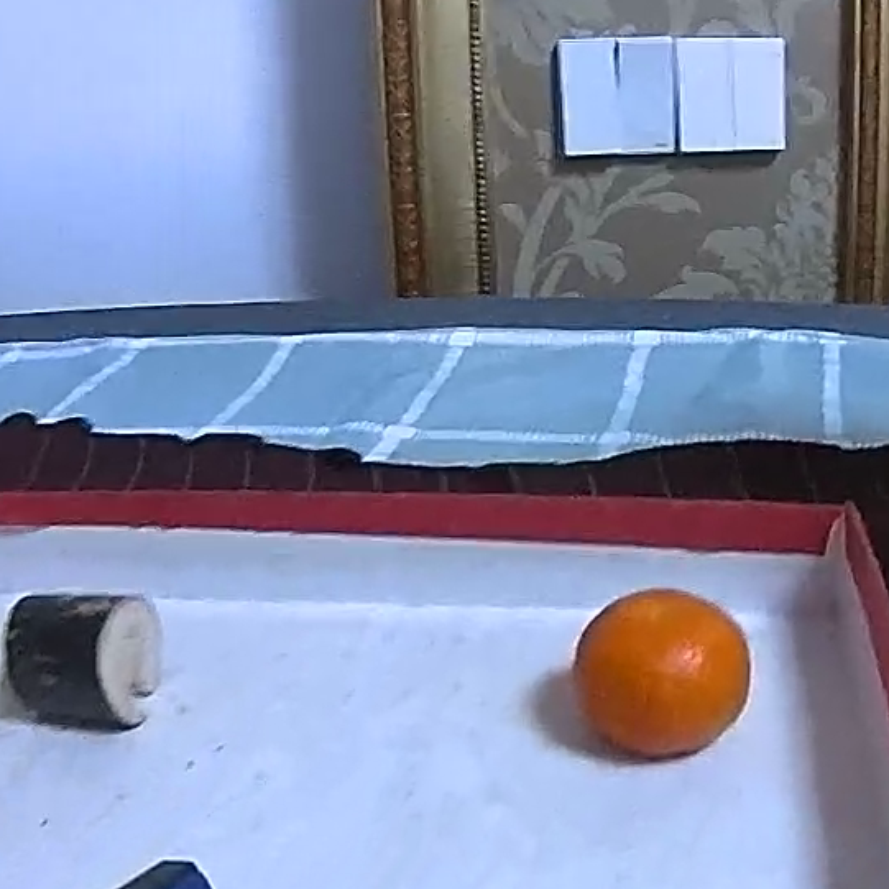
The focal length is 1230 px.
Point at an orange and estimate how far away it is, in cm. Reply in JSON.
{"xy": [664, 663], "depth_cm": 28.2}
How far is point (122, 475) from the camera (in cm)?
46.6
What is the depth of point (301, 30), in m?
0.88
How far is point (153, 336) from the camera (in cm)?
64.9
